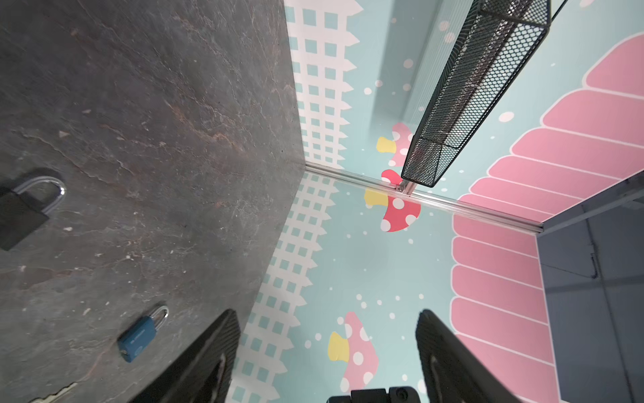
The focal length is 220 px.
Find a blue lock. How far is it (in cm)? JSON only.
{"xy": [139, 337], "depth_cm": 28.2}
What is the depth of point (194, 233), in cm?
35.7
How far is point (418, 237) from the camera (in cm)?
85.8
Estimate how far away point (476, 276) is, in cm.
79.1
